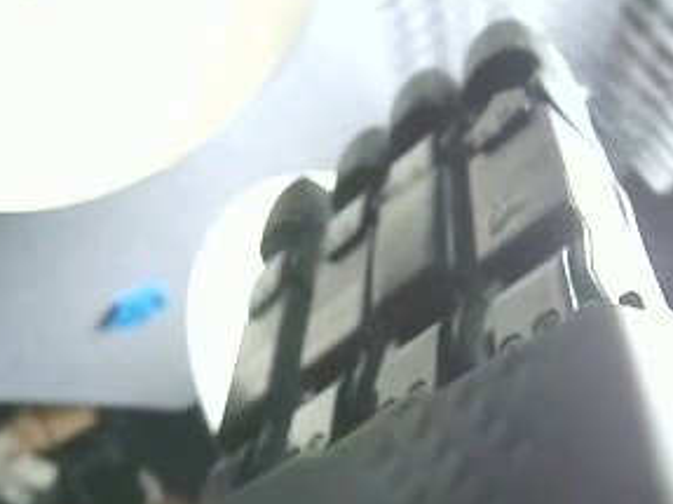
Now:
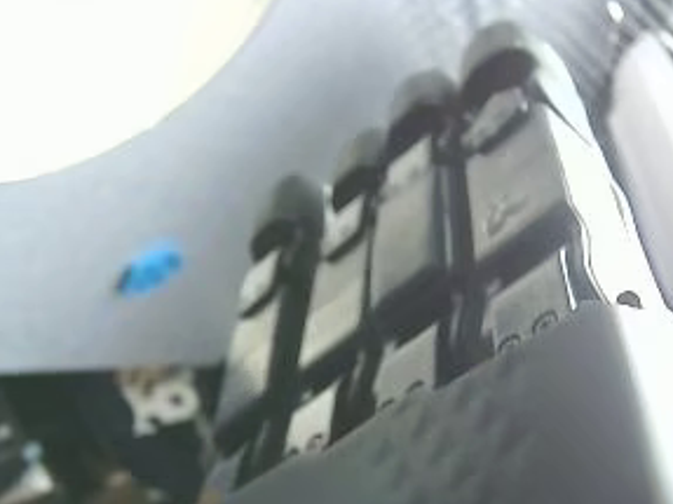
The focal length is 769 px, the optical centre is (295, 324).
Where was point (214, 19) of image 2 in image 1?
[226, 78]
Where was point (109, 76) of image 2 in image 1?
[128, 122]
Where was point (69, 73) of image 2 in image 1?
[93, 118]
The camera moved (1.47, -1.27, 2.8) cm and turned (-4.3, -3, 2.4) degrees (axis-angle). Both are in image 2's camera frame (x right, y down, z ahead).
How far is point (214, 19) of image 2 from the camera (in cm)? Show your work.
In image 1: (226, 78)
Lens distortion: small
With the camera's turn undone = (226, 78) rotated by (4.3, 3, -2.4) degrees = (253, 16)
Disparity in x = 253 - 214 = 39 px
Pixels from centre = 253 - 295 = -42 px
Depth = (focal length * move right - pixels from centre * move ahead) / disparity = (769 * 1.47 - (-42) * 2.8) / 39 = (1130.43 - (-117.6)) / 39 = 1248.03 / 39 = 32.0 cm
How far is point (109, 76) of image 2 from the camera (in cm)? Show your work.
In image 1: (128, 122)
Lens distortion: small
With the camera's turn undone = (128, 122) rotated by (4.3, 3, -2.4) degrees = (157, 68)
Disparity in x = 157 - 109 = 48 px
Pixels from centre = 157 - 295 = -138 px
Depth = (focal length * move right - pixels from centre * move ahead) / disparity = (769 * 1.47 - (-138) * 2.8) / 48 = (1130.43 - (-386.4)) / 48 = 1516.83 / 48 = 31.6 cm
